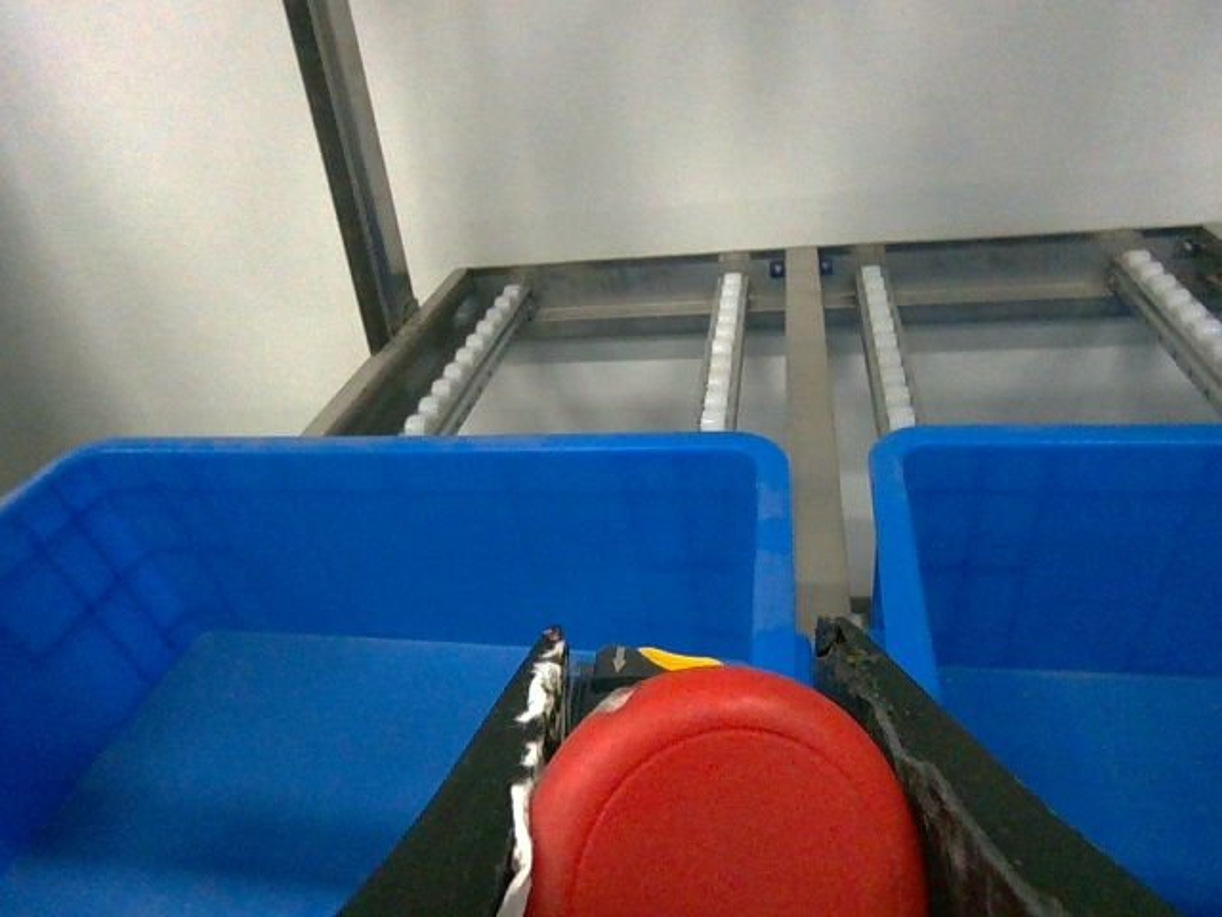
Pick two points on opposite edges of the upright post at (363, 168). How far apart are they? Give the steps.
Actual size ≈ 6.4 cm
Opposite edges: (327, 177), (385, 164)
Size in the image = √((385 − 327)² + (177 − 164)²) = 59 px
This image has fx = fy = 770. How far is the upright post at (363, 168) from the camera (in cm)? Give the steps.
Distance from the camera = focal length × actual size / size in the image = 770 × 6.4 / 59 = 83.5 cm
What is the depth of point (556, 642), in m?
0.093
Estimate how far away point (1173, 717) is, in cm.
39.5
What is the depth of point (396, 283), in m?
0.877
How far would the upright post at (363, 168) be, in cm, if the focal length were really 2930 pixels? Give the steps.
Distance from the camera = focal length × actual size / size in the image = 2930 × 6.4 / 59 = 317.8 cm
